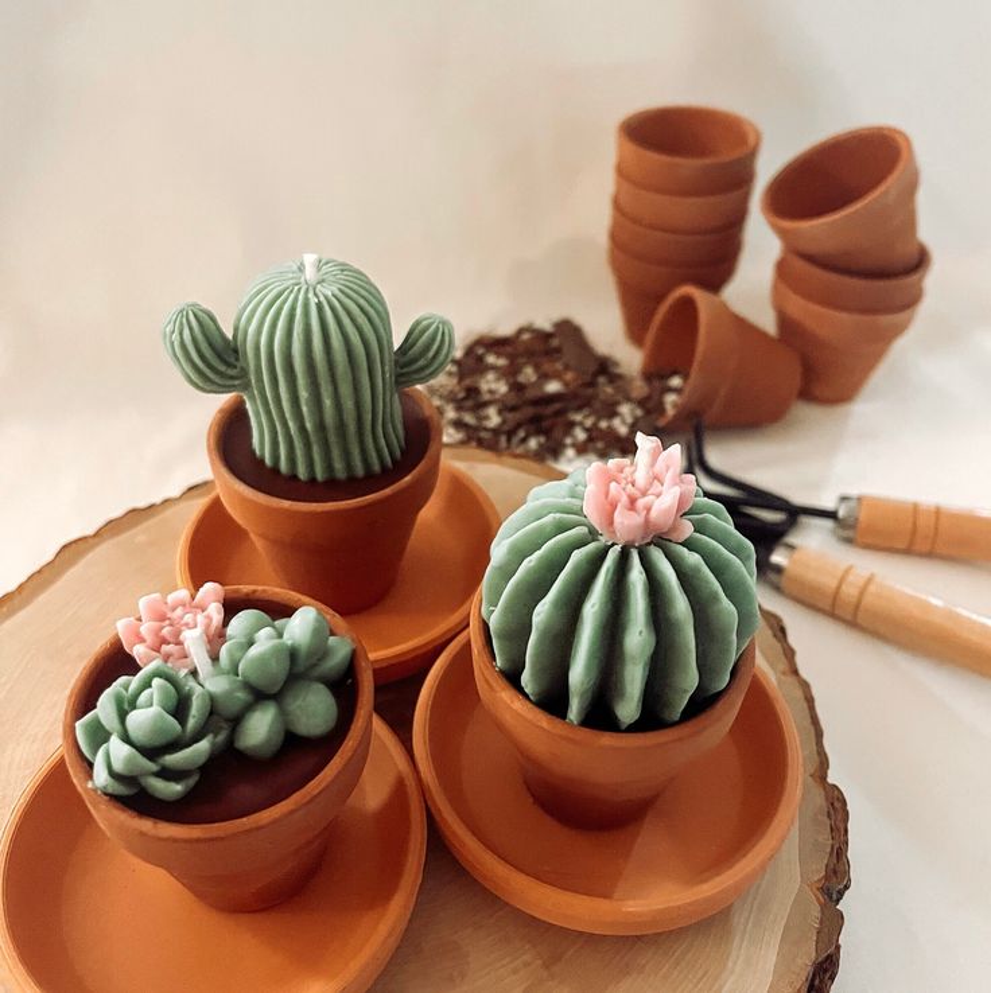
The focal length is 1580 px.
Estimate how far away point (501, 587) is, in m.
0.373
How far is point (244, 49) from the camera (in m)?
0.635
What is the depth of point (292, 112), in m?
0.655
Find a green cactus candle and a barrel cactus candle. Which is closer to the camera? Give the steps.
Green cactus candle: at (311, 368), depth ≈ 41.2 cm
Barrel cactus candle: at (620, 594), depth ≈ 36.2 cm
Compare the depths: 36.2 < 41.2
Answer: barrel cactus candle
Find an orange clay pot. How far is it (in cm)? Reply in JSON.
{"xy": [248, 840], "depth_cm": 35.3}
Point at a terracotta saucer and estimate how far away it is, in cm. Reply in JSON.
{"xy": [624, 859], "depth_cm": 40.7}
